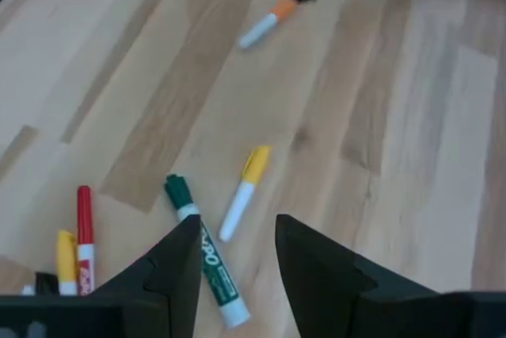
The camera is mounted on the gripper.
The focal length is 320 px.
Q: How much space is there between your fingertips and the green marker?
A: ~0.143 meters
